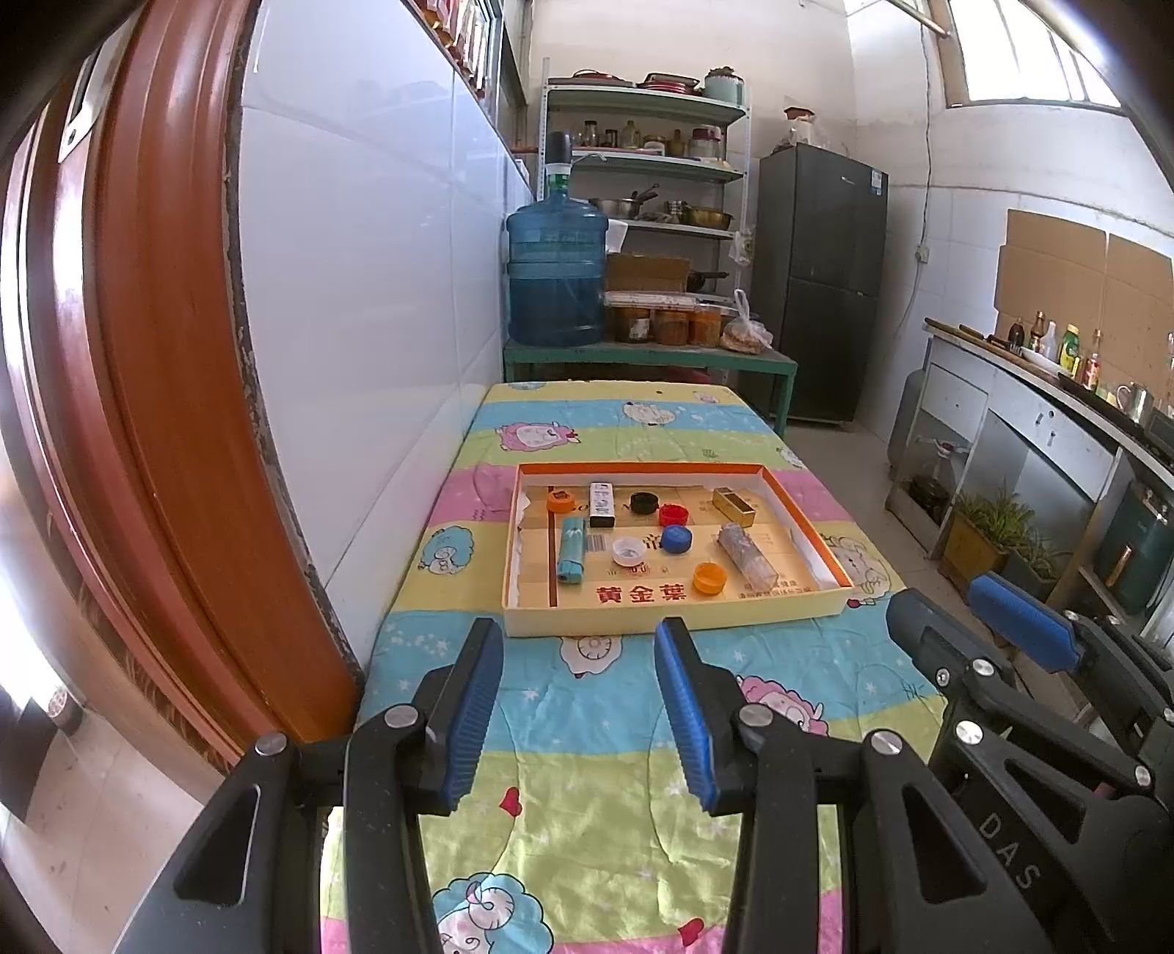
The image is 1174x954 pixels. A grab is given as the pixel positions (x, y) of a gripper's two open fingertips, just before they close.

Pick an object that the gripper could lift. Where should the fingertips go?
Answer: [[549, 552], [597, 555]]

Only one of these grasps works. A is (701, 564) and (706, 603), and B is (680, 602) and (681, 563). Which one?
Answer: A

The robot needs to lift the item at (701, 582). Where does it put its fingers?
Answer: [[682, 576], [734, 590]]

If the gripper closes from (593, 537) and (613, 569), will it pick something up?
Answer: No

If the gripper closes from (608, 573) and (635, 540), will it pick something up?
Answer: Yes

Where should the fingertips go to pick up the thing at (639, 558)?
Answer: [[600, 555], [657, 561]]

